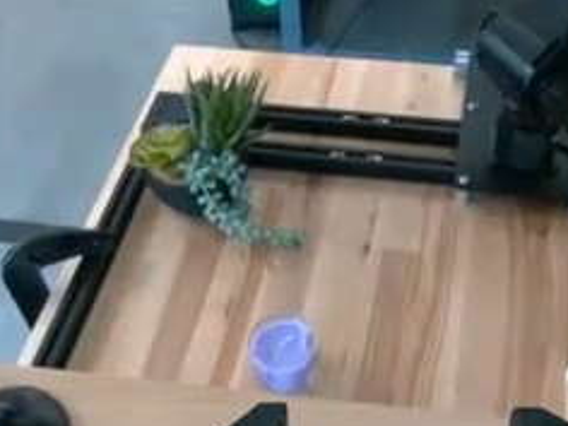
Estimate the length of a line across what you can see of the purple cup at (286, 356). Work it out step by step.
Real size ~ 4.9 cm
Opposite edges: (251, 356), (314, 356)
Size in pixels = 314 - 251 = 63 px
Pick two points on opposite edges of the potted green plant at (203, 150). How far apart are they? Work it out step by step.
Real size ~ 13.3 cm
Opposite edges: (187, 86), (225, 232)
Size in pixels = sqrt((225 - 187)**2 + (232 - 86)**2) = 151 px
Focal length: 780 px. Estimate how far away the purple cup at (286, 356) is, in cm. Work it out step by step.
Depth = focal length * real size / size in pixels = 780 * 4.9 / 63 = 60.7 cm
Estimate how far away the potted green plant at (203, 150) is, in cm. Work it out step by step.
Depth = focal length * real size / size in pixels = 780 * 13.3 / 151 = 68.7 cm
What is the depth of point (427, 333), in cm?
65.4
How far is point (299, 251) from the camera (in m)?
0.716
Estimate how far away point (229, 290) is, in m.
0.692
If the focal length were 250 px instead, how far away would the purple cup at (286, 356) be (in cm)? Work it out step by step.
Depth = focal length * real size / size in pixels = 250 * 4.9 / 63 = 19.4 cm
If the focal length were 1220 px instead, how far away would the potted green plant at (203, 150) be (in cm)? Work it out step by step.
Depth = focal length * real size / size in pixels = 1220 * 13.3 / 151 = 107.5 cm
